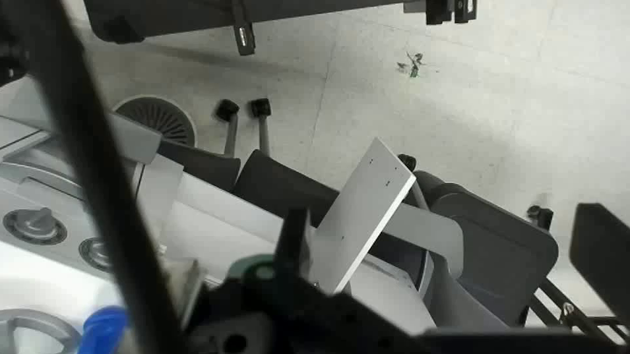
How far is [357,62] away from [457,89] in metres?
0.323

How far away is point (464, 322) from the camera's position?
79.8cm

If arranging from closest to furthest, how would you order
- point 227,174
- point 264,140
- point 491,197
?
point 227,174
point 264,140
point 491,197

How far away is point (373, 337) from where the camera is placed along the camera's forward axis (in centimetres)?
8.6

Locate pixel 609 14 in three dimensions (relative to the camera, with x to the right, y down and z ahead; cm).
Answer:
(90.7, -50.3, 141.8)

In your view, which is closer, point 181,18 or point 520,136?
point 181,18

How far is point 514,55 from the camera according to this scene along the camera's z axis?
142.2 cm

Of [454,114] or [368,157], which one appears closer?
[368,157]

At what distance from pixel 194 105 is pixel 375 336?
1334 millimetres

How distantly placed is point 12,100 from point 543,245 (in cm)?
124.7

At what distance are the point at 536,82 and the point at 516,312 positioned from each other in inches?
27.81

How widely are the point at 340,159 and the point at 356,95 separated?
201 millimetres

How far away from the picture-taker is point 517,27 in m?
1.393

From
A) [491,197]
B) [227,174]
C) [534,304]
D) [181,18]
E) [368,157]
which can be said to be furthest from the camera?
[491,197]

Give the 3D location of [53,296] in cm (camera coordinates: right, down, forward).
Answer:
(-25.6, 11.8, 50.3)

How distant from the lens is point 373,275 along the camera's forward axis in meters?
0.883

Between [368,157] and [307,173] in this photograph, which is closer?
[368,157]

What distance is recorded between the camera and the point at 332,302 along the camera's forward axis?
3.81 inches

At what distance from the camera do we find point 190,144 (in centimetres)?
136.1

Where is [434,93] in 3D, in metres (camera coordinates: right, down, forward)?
(0.361, -0.251, 1.432)

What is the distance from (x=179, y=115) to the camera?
1.330m

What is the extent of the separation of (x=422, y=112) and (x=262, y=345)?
1.394m

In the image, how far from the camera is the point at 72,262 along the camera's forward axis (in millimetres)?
506
